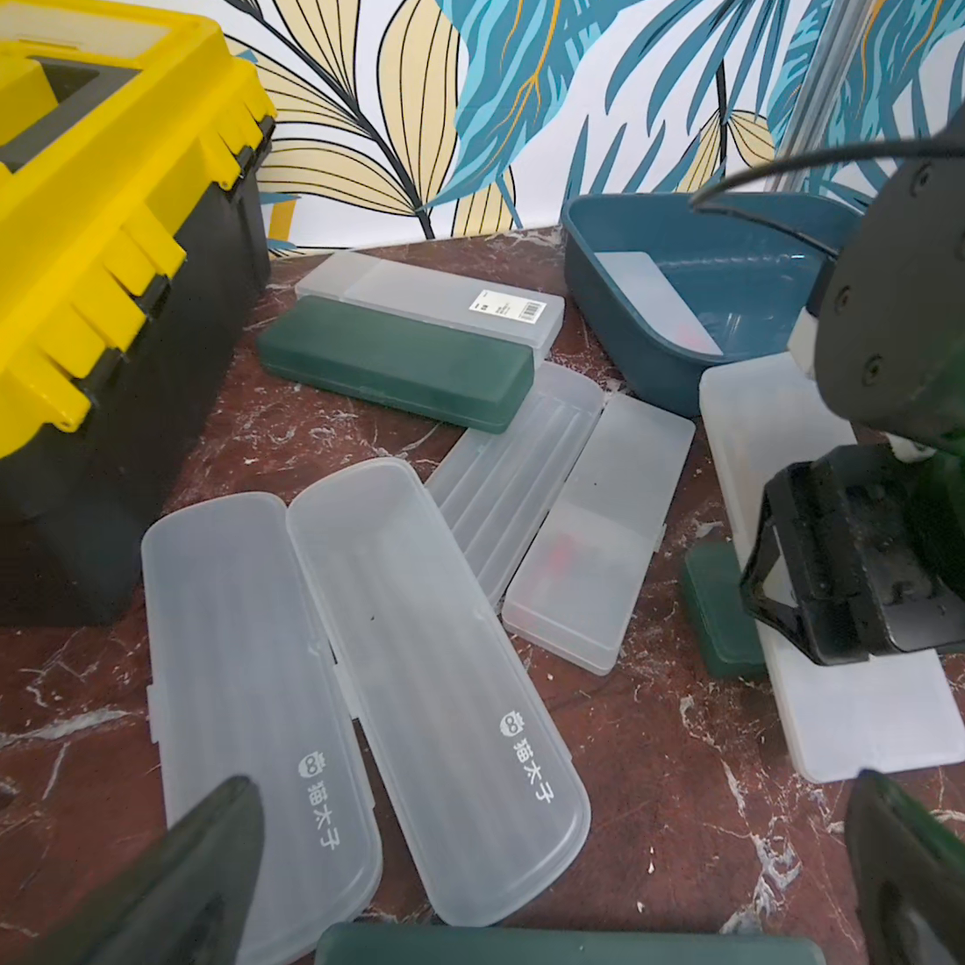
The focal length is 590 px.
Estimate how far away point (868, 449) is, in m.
0.21
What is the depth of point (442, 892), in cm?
23.6
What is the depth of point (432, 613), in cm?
29.6
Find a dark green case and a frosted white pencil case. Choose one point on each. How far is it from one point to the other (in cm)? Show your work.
Dark green case: at (568, 957), depth ≈ 22.4 cm
Frosted white pencil case: at (870, 720), depth ≈ 22.2 cm
Gap in the image plane ≈ 14.2 cm
Depth gap = 22.4 - 22.2 = 0.2 cm
Total distance = √(gap in the image plane² + depth gap²) = √(14.2² + 0.2²) = 14.2 cm
